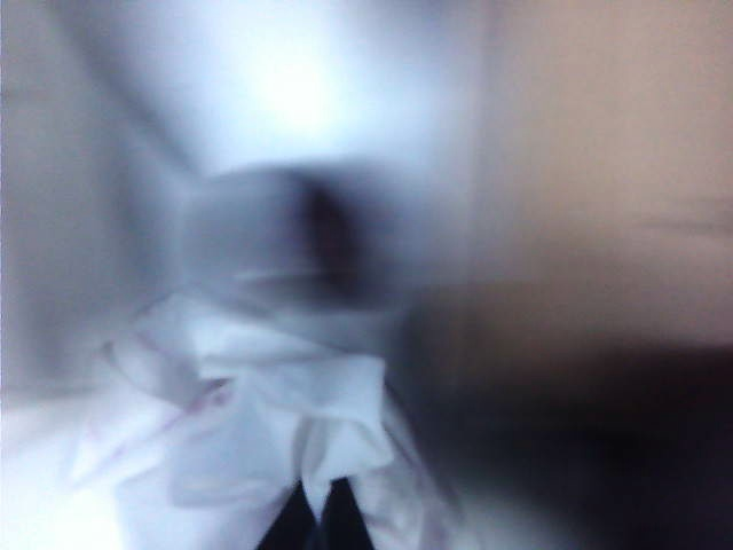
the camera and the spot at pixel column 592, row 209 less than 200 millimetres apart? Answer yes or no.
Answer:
Yes
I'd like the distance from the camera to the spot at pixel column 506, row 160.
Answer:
Somewhere near 96 millimetres.
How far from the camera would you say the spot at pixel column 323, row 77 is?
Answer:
Its depth is about 99 millimetres.
